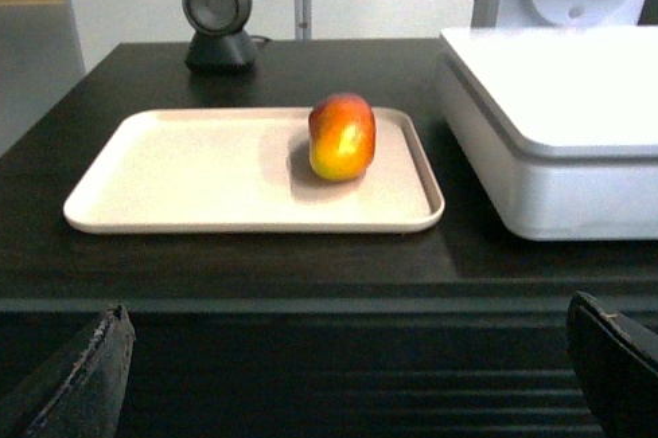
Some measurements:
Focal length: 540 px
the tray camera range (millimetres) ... 477
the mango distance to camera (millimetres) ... 450
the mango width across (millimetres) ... 57
